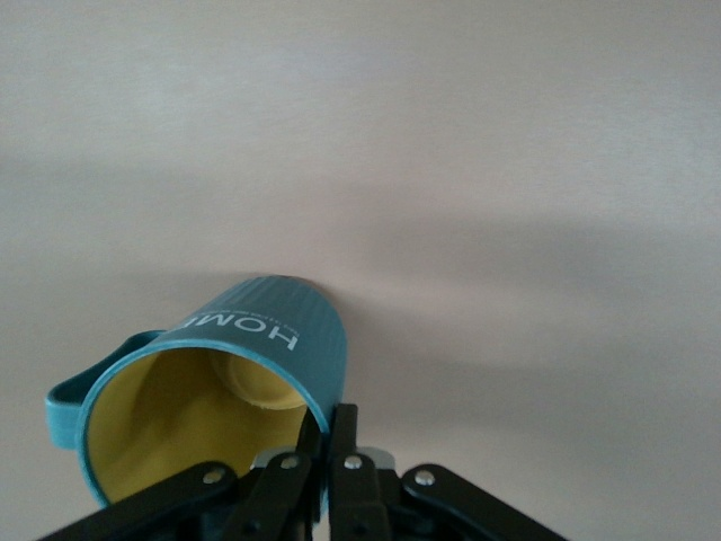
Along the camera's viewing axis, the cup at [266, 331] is 14.7 cm out.
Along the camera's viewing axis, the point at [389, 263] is 22.0 cm out.
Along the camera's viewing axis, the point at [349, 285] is 22.4 cm out.
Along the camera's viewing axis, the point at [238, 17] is 19.7 cm out.
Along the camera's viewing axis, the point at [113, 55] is 20.4 cm out.
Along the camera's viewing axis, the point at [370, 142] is 20.7 cm out.
